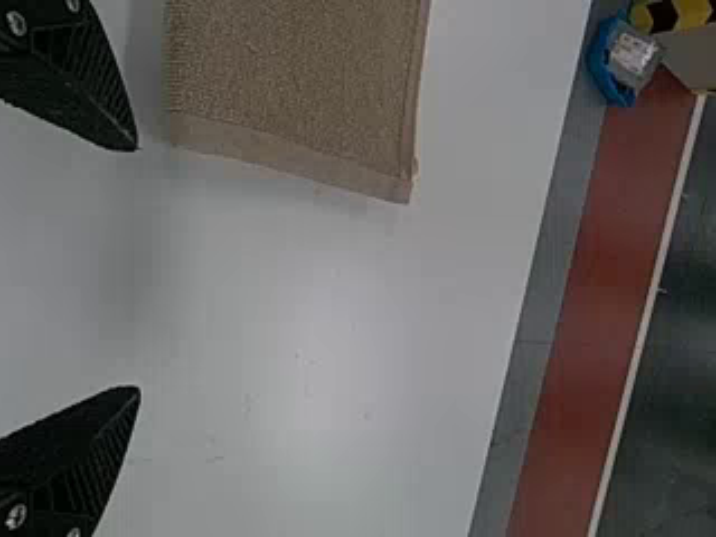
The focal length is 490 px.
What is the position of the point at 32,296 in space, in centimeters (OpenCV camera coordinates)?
(-14.6, 1.3, 20.8)

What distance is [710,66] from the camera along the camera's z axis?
7.150ft

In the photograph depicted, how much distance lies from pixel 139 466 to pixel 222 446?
0.153ft

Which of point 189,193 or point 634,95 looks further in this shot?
point 634,95

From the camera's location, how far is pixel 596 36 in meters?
1.889

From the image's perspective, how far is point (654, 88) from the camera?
7.484ft

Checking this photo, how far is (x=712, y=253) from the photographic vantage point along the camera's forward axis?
10.410 ft

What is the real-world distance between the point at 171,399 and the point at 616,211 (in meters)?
2.396

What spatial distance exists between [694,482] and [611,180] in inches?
113.37

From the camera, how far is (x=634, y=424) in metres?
2.860

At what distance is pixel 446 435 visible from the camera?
0.408m

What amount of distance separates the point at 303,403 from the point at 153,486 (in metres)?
0.098

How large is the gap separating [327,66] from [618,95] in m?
2.035

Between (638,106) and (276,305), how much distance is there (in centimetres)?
244.1

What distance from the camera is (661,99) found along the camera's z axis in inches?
92.33

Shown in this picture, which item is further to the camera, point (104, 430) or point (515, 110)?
point (515, 110)

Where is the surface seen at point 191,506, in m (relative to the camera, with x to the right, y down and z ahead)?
(-0.096, 0.137, 0.274)

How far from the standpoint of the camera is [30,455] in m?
0.128

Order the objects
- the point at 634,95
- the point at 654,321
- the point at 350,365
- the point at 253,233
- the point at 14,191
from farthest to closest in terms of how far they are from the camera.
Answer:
the point at 654,321 > the point at 634,95 > the point at 350,365 > the point at 253,233 > the point at 14,191

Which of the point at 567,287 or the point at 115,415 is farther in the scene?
the point at 567,287

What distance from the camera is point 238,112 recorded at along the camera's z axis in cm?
24.0

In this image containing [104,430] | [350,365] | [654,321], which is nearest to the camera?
[104,430]

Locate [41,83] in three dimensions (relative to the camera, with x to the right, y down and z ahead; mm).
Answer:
(-89, -52, 130)
